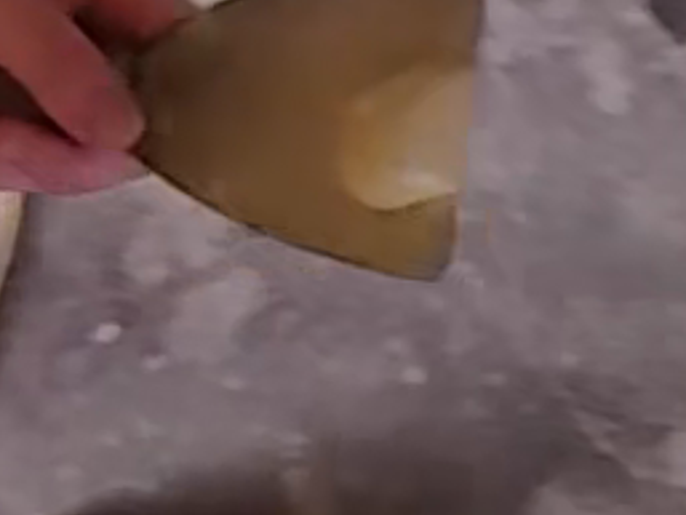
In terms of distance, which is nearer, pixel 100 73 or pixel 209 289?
pixel 100 73

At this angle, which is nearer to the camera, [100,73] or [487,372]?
[100,73]

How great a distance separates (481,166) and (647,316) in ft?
0.816

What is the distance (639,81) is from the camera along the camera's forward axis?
1.793 m

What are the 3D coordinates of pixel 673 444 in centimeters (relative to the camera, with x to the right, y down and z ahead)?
(36.5, 20.6, 171.2)

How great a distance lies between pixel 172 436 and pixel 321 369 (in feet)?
0.572

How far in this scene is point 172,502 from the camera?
5.349 feet

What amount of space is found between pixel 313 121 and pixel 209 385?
1.251 meters

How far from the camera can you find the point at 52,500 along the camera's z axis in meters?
1.592

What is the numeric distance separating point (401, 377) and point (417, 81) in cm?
127.8

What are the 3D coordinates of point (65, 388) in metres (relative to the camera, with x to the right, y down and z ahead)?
(-0.293, 0.138, 1.623)

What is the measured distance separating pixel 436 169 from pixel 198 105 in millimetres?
74

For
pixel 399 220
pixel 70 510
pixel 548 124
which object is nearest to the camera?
pixel 399 220

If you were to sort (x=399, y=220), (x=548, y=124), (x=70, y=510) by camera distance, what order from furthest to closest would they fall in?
(x=548, y=124) > (x=70, y=510) > (x=399, y=220)

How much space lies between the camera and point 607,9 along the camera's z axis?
5.955 ft

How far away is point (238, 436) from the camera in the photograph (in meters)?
1.649

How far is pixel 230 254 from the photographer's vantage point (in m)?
1.678

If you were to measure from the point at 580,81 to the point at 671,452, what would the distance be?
432mm

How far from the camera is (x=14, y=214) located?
1.642 metres

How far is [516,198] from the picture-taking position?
5.721 ft

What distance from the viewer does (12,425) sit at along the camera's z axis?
63.34 inches

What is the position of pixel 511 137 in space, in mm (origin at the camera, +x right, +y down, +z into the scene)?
(192, -137, 1753)
